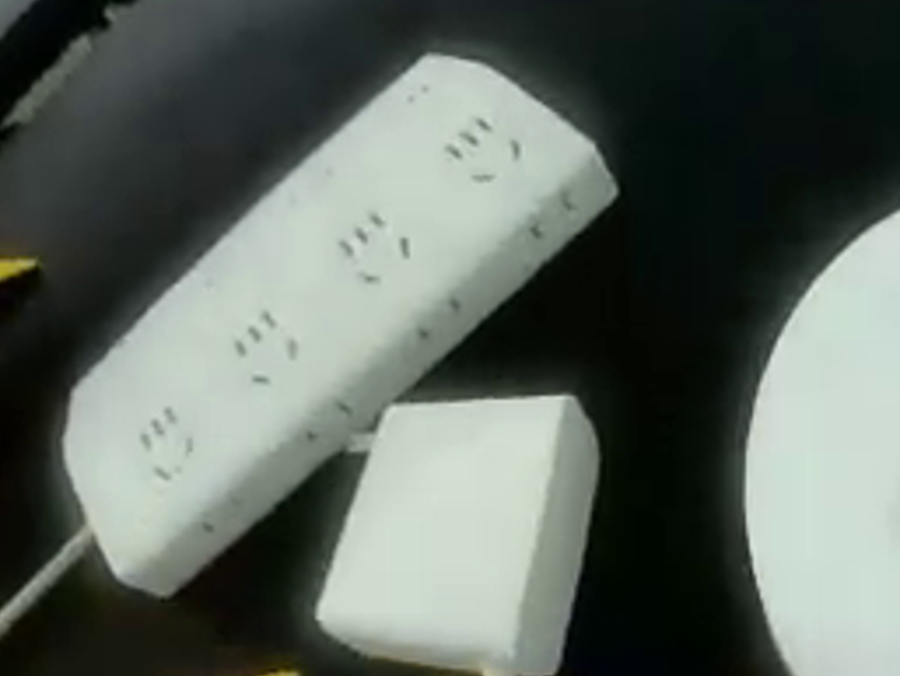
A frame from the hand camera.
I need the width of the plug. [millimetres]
Roughly 53 millimeters
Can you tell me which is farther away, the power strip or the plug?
The power strip
